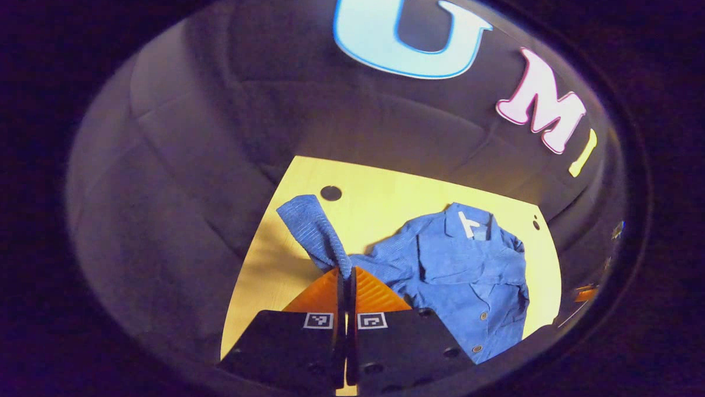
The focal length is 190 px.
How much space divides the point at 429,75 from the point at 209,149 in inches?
22.07

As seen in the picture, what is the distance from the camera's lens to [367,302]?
8.8 cm

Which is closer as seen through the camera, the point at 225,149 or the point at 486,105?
the point at 486,105

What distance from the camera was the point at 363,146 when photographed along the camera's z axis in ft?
1.533

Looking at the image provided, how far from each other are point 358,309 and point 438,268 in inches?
13.20

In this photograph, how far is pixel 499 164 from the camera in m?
0.444

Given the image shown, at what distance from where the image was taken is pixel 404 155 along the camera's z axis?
482 mm

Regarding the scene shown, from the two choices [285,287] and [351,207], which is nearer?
[285,287]

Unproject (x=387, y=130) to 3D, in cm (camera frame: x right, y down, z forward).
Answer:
(8.4, -18.2, 41.0)

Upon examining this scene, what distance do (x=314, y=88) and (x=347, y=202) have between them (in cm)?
31.0

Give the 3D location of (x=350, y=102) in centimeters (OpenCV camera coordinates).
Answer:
(-0.2, -22.9, 34.9)

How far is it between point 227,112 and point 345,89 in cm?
30.1

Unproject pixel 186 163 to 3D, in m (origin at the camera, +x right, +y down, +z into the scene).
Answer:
(-0.429, -0.107, 0.337)

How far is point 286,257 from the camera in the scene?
0.350 meters

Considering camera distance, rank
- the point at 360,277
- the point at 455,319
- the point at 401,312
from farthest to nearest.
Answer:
1. the point at 455,319
2. the point at 360,277
3. the point at 401,312

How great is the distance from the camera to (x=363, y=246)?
1.266 feet

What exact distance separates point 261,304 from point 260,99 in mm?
490

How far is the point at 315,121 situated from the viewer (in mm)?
396

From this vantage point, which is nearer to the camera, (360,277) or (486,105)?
(360,277)

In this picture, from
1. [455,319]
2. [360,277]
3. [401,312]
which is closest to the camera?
[401,312]

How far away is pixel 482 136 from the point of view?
37.1cm

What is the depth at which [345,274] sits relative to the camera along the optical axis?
5.05 inches

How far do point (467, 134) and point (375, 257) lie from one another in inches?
15.59
